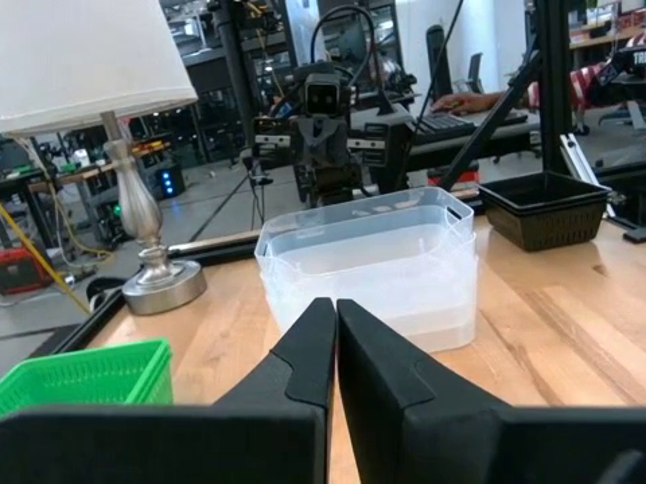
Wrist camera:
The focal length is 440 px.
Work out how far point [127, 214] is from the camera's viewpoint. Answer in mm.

Roughly 624 mm.

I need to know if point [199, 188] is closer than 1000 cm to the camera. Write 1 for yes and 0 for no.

1

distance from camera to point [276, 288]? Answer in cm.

Roughly 39.9 cm.

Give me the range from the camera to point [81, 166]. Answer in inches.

Roughly 179.6 in.

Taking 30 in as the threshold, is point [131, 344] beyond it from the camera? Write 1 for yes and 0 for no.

0

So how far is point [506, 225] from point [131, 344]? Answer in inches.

Roughly 19.5 in.

